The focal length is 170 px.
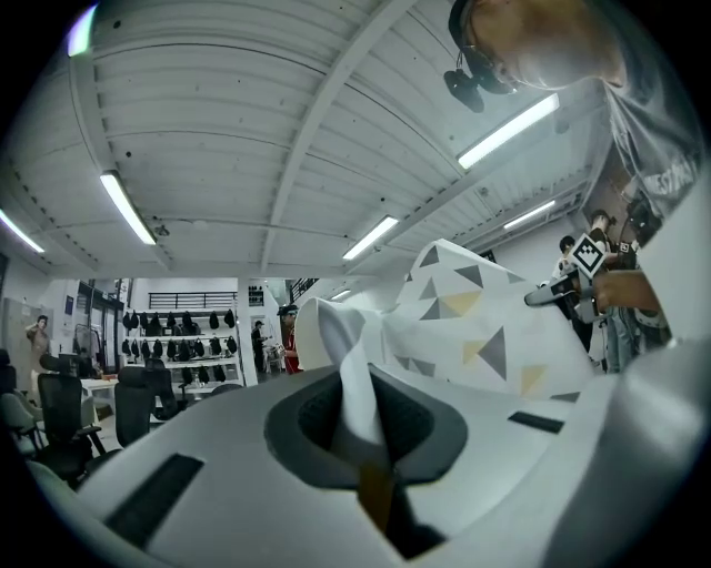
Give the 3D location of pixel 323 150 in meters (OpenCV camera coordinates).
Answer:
(-0.332, -1.298, 1.374)

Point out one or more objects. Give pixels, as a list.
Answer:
- cloth (360, 382)

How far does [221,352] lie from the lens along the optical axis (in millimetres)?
2064

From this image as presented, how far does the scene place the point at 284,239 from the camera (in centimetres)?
270.5

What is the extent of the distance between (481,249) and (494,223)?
162.7cm

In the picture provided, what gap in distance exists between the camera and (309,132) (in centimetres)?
101.6

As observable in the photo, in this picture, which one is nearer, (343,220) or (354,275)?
(343,220)

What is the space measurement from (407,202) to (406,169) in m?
0.673

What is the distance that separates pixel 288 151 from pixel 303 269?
111.33 inches

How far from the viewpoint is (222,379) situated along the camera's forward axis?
1922 mm

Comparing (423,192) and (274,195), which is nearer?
(274,195)

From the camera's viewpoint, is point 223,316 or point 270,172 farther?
point 223,316

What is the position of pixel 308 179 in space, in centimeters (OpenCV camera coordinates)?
(-55.8, -117.0, 167.8)

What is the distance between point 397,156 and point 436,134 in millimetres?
484

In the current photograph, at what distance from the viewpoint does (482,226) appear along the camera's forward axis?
3380 mm

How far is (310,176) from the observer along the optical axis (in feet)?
5.433

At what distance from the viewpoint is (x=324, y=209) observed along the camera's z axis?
223.0 centimetres

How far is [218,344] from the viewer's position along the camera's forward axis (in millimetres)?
2044
